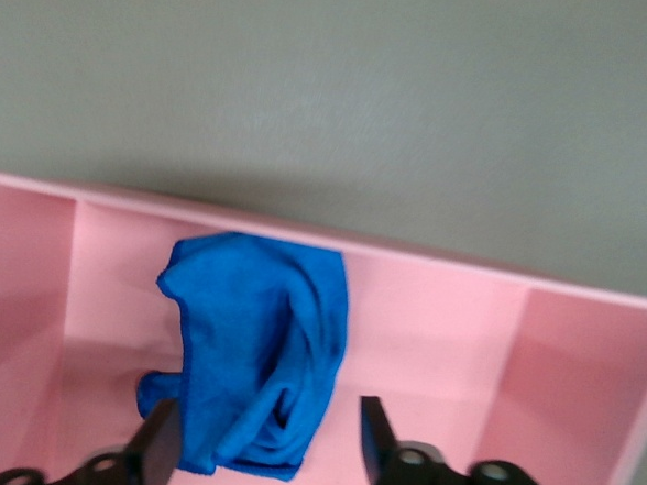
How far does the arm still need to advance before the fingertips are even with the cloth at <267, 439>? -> Approximately 0.088 meters.
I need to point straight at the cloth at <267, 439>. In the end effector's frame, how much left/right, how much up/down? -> 0.006 meters to the left, then 0.061 meters down.
